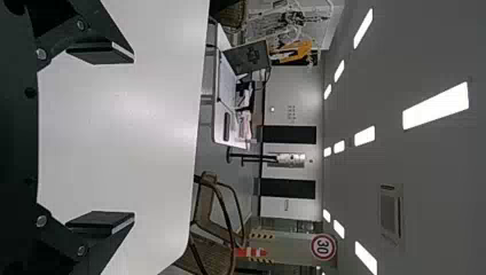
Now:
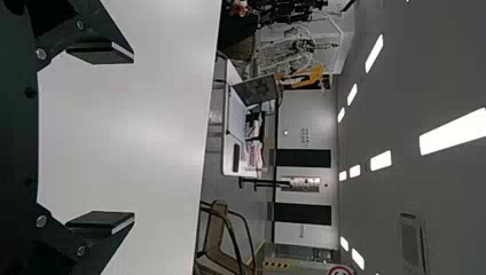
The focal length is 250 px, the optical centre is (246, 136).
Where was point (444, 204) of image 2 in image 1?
[421, 175]
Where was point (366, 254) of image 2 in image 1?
[347, 225]
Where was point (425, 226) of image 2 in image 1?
[403, 196]
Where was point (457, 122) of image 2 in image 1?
[440, 96]
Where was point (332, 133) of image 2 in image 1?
[319, 110]
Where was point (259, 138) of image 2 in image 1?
[249, 108]
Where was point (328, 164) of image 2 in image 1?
[313, 140]
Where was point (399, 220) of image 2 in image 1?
[379, 192]
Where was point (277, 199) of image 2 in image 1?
[264, 175]
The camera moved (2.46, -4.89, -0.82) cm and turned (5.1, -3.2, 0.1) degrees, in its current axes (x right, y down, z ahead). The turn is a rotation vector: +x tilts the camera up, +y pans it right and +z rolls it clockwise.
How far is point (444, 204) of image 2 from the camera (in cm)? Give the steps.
Same point in image 1: (421, 175)
Lens distortion: small
Without the rotation = (421, 175) rotated by (-5.1, 3.2, -0.1) degrees = (446, 200)
Parallax in y = 200 - 204 = -4 px, too small to triangulate
Depth by eye ~ 284.8 cm
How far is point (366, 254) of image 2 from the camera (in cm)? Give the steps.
Same point in image 1: (347, 225)
Lens distortion: small
Without the rotation = (347, 225) rotated by (-5.1, 3.2, -0.1) degrees = (368, 253)
Parallax in x = 368 - 366 = 2 px, too small to triangulate
Depth by eye ~ 588.0 cm
